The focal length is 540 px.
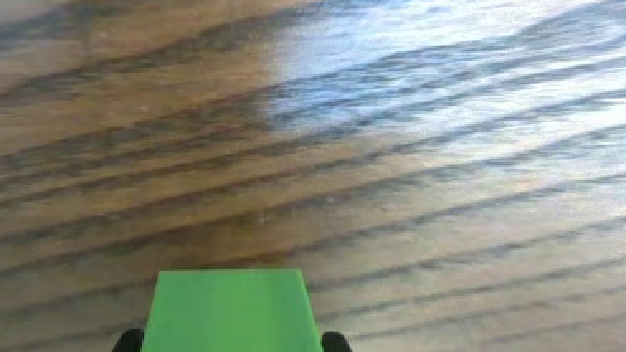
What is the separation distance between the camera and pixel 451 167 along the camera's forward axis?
0.365ft

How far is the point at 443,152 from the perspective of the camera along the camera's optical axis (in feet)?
0.361

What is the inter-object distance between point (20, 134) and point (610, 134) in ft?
0.373

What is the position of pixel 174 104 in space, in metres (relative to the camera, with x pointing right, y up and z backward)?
(-0.025, 0.013, -0.097)

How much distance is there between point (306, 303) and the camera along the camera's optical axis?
0.089 metres

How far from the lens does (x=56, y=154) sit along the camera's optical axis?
0.095 meters

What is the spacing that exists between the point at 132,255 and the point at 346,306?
0.046 meters

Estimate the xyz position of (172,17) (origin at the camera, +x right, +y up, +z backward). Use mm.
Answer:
(-24, 27, -92)

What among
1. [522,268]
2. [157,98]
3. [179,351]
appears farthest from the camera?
[522,268]

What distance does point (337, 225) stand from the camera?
0.362ft

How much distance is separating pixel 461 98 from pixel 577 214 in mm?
37

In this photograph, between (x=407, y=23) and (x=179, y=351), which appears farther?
(x=407, y=23)

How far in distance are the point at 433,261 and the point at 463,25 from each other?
4.7 centimetres

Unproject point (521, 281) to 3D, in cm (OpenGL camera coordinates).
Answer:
(4.4, -2.3, -12.3)

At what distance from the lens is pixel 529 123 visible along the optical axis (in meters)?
0.112

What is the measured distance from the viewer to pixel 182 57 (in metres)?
0.094

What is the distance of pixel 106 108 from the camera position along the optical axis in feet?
0.309

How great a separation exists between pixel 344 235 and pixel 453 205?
0.023 m

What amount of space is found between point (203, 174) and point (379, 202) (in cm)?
3.5

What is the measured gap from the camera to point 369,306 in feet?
0.386

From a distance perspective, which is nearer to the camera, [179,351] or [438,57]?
[179,351]

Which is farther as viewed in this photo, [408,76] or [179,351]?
[408,76]

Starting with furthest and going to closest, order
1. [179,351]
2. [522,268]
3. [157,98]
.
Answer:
[522,268] → [157,98] → [179,351]
